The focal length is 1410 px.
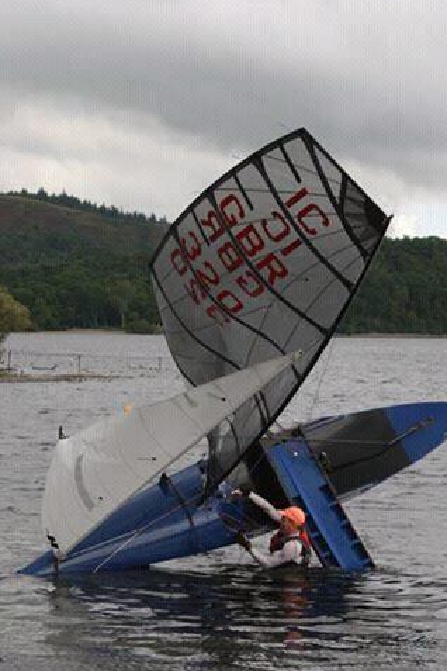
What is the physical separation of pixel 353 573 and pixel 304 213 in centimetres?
749

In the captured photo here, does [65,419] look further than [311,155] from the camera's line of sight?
Yes

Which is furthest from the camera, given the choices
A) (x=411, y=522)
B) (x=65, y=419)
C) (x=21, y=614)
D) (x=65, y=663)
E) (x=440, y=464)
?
(x=65, y=419)

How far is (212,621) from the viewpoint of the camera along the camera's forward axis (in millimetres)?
23177

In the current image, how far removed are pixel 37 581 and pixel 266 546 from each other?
7.55m

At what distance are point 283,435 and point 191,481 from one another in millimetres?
2250

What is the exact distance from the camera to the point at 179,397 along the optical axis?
27.2m

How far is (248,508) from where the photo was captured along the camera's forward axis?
2785cm

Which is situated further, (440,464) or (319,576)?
(440,464)

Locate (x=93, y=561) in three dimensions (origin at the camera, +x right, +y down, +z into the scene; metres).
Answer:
(-2.54, 4.43, 27.67)

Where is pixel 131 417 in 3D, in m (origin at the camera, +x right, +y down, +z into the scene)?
(-1.78, 1.58, 27.44)

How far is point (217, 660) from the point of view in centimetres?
2011

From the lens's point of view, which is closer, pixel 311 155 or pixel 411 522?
pixel 311 155

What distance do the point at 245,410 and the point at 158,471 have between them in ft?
8.56

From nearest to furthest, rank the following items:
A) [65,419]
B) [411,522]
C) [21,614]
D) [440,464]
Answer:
[21,614] → [411,522] → [440,464] → [65,419]

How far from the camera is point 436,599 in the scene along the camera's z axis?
1024 inches

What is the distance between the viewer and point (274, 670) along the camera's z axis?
767 inches

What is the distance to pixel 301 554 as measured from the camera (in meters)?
27.6

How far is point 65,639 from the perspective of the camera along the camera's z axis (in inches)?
852

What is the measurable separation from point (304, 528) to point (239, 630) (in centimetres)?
541

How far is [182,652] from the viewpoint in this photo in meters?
20.7

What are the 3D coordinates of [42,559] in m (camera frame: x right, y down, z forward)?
(-3.58, 4.44, 28.10)

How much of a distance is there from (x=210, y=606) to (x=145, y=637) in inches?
117
